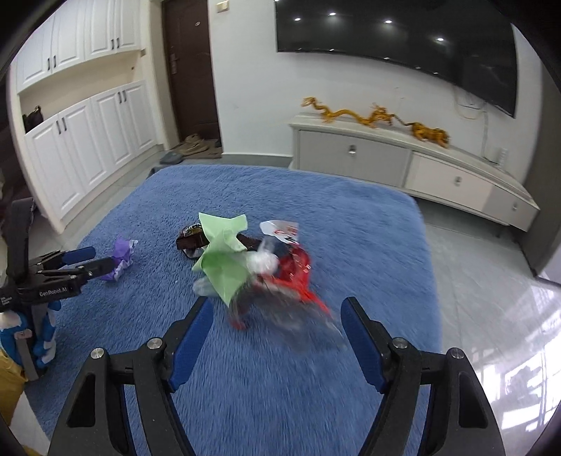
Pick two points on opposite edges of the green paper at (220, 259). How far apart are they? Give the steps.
Physical size ~ 8.0 cm
Edges: (219, 296), (223, 217)
Apparent size = sqrt((223 - 219)**2 + (296 - 217)**2) = 79 px
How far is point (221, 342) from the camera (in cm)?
17.7
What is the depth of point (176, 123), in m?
1.981
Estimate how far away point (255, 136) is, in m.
1.343
